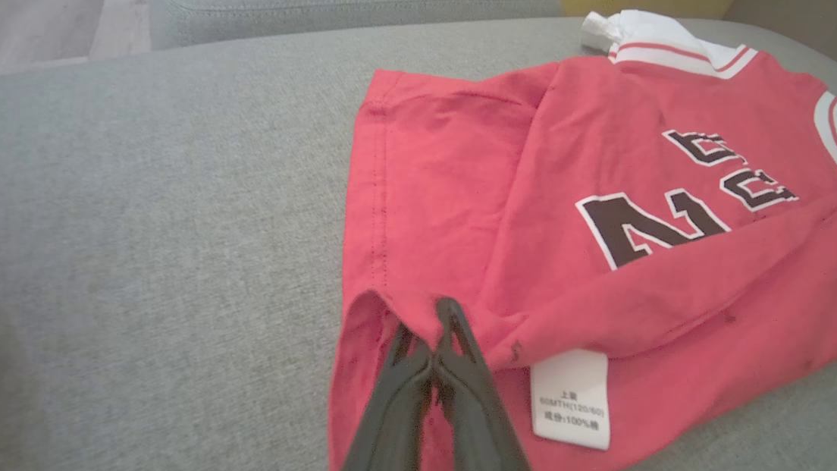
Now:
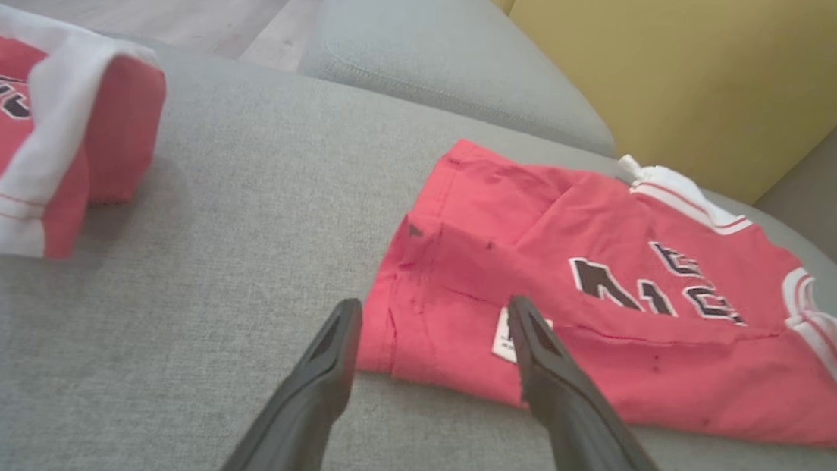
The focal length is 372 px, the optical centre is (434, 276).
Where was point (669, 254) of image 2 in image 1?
[689, 141]
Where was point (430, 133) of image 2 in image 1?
[332, 77]
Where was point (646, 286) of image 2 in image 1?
[675, 198]
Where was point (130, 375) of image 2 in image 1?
out of view
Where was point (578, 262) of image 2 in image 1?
[587, 204]
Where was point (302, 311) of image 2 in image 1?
[244, 465]
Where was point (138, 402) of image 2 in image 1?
out of view
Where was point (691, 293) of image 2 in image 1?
[730, 185]
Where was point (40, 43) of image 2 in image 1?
out of view
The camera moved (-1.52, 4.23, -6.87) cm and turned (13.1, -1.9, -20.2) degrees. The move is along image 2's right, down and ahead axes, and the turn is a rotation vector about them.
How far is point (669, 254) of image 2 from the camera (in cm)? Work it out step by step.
Match in image 1: (689, 141)
Lens distortion: small
With the camera's turn undone = (689, 141) rotated by (-13.1, 1.9, 20.2) degrees = (716, 324)
Shift in y = 324 − 254 = 70 px
Pixels from centre = 324 − 276 = 48 px
Depth = (focal length × move down − pixels from centre × move ahead) / shift = (372 × 4.23 − 48 × (-6.87)) / 70 = (1573.56 − (-329.76)) / 70 = 1903.32 / 70 = 27.2 cm
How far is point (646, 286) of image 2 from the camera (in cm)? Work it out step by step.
Match in image 1: (675, 198)
Lens distortion: small
With the camera's turn undone = (675, 198) rotated by (-13.1, 1.9, 20.2) degrees = (691, 374)
Shift in y = 374 − 286 = 88 px
Pixels from centre = 374 − 276 = 98 px
Depth = (focal length × move down − pixels from centre × move ahead) / shift = (372 × 4.23 − 98 × (-6.87)) / 88 = (1573.56 − (-673.26)) / 88 = 2246.82 / 88 = 25.5 cm
